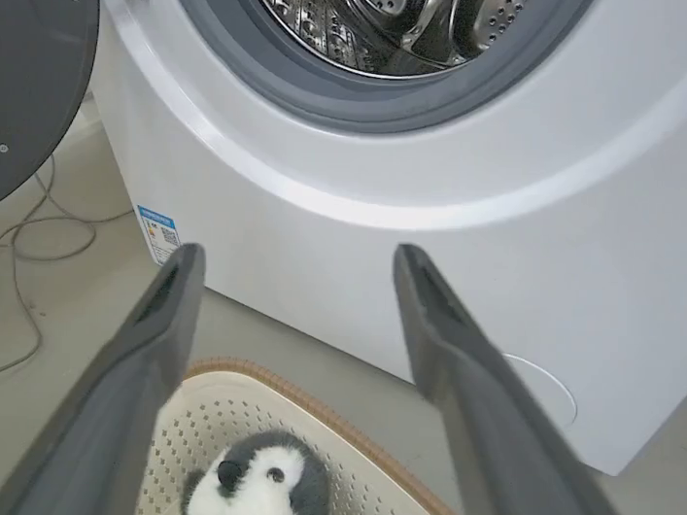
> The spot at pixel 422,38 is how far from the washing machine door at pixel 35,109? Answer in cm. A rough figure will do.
53
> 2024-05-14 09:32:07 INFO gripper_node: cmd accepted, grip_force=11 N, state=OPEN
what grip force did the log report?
11 N
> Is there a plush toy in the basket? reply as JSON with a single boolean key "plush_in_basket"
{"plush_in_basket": true}
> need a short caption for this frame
Gripper over a laundry basket by a washer
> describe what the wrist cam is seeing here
The gripper's two grey fingers are pointed at the front of a white washing machine with its door open and the metal drum showing. Below it is a cream perforated basket with a tan rim, holding a grey and white plush toy. A thin cable lies loosely on the floor at the left.
